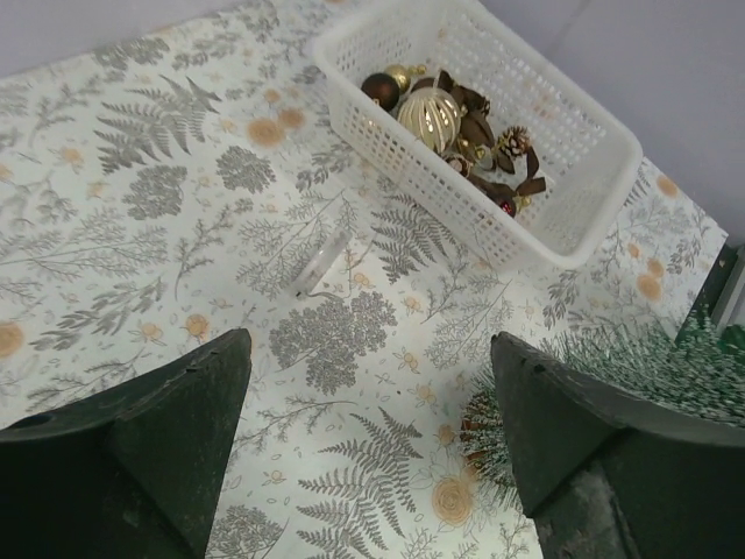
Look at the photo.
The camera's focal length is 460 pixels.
### On which side of the gold bauble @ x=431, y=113, right or left as the camera sees it, should a brace go so it doesn't tip when the gripper pulls it sideways?
left

### If the gripper moved sideways into the gold bauble, which side of the gripper, left or right, would trail behind the contact, as the camera sees it?
left

